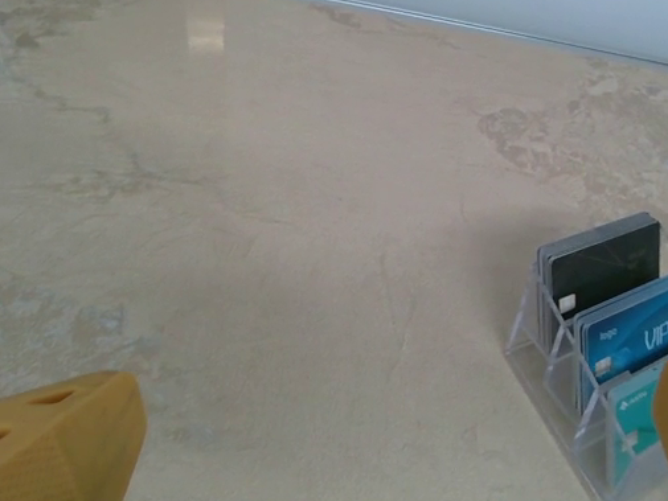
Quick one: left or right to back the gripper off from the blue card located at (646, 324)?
left
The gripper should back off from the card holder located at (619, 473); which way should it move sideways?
left
